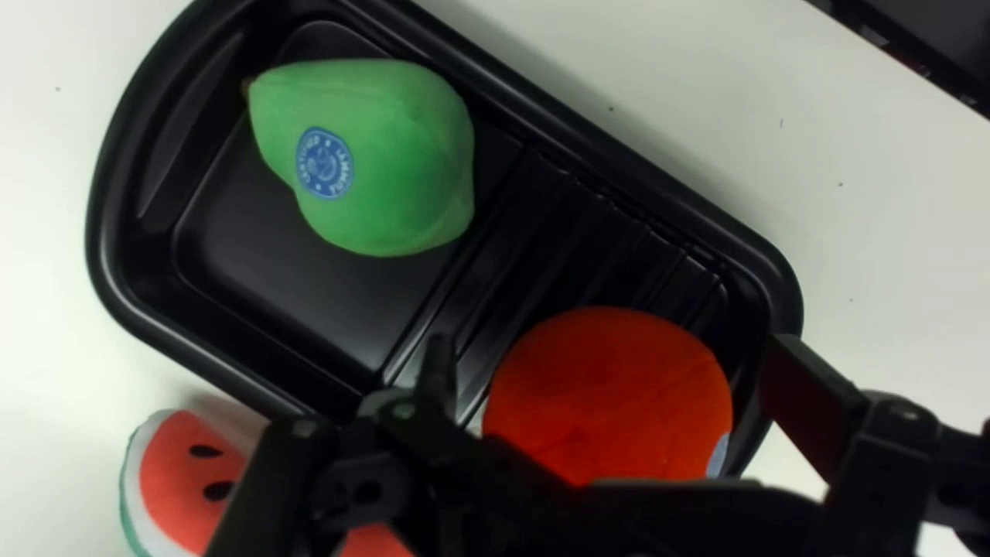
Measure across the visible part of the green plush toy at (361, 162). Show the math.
True span ≈ 6.3 cm
Endpoints: (358, 58), (364, 255)
Apparent span = √((364 − 358)² + (255 − 58)²) = 197 px
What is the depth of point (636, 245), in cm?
22.2
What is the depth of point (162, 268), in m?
0.224
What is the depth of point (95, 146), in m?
0.229
